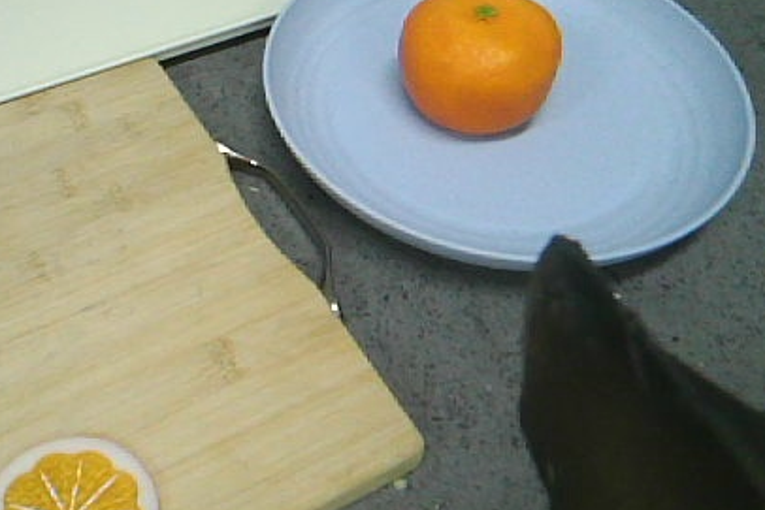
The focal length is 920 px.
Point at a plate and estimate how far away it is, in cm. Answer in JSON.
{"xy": [634, 153], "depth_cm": 43.8}
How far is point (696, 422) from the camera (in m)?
0.076
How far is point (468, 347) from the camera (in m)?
0.369
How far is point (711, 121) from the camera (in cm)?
42.9
